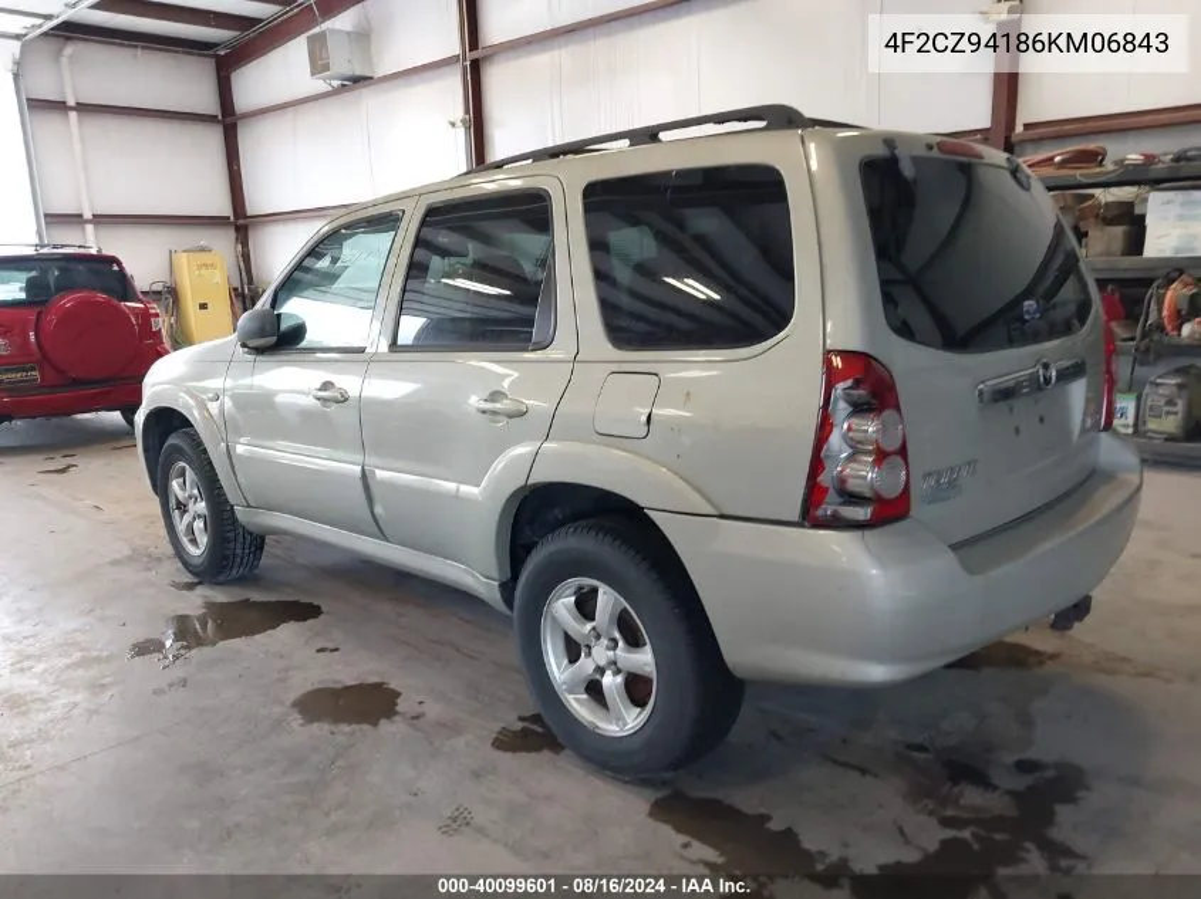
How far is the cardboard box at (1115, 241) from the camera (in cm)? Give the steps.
Endpoints: (1086, 237), (1140, 237)
Physical span ~ 36.6 cm
Span in pixels = 1140 - 1086 = 54 px
Focal length ~ 900 px
Distance = focal length * physical span / span in pixels = 900 * 36.6 / 54 = 610.0 cm
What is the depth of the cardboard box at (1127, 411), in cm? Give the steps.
Endpoints: (1128, 392), (1123, 434)
Physical span ~ 28.8 cm
Span in pixels = sqrt((1128 - 1123)**2 + (434 - 392)**2) = 42 px
Distance = focal length * physical span / span in pixels = 900 * 28.8 / 42 = 617.1 cm
